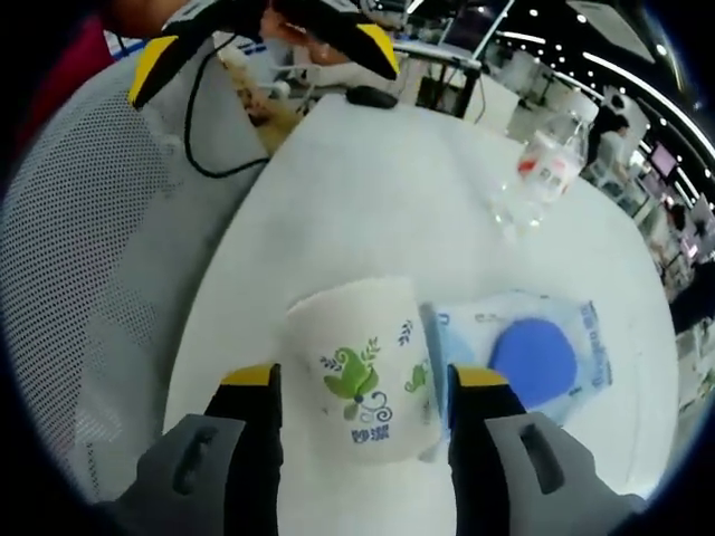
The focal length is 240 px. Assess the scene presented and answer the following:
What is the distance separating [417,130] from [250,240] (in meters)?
0.32

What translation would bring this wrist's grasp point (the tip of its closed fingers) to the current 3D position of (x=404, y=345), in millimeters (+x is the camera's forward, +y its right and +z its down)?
(-37, 6, -22)

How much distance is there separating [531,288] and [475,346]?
0.10 m

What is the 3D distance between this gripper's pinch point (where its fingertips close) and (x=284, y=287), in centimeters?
8.4

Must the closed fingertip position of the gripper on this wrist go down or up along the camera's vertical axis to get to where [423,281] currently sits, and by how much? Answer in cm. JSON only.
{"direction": "up", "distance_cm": 4.1}

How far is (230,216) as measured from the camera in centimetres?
21.0

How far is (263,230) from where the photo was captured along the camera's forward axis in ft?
0.61

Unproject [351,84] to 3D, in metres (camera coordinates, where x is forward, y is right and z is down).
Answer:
(1.185, -0.072, -1.129)

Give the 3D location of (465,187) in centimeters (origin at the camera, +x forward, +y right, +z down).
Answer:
(26.2, 12.6, -9.4)

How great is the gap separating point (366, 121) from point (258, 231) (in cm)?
26.8

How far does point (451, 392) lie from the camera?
88mm

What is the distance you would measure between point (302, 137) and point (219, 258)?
0.668ft

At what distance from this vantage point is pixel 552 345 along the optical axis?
0.479 ft

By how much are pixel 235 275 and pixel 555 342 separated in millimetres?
273

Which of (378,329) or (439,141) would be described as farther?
(439,141)

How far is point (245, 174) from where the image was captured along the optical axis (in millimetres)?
224

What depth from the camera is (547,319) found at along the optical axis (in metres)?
0.16

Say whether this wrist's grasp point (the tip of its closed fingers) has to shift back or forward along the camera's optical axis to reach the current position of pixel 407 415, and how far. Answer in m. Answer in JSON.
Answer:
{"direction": "back", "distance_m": 0.048}

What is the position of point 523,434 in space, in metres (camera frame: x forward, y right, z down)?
(0.045, 0.049, 0.053)

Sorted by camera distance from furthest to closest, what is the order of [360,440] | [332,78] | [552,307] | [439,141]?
[332,78] → [439,141] → [552,307] → [360,440]

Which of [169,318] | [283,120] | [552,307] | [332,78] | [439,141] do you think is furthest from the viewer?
[332,78]

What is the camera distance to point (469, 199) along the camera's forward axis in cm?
25.0

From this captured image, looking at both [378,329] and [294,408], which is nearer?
[378,329]

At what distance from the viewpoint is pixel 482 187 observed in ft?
0.89

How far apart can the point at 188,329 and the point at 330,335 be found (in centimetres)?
12.1

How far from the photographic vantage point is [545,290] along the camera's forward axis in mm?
191

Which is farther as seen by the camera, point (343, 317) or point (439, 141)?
point (439, 141)
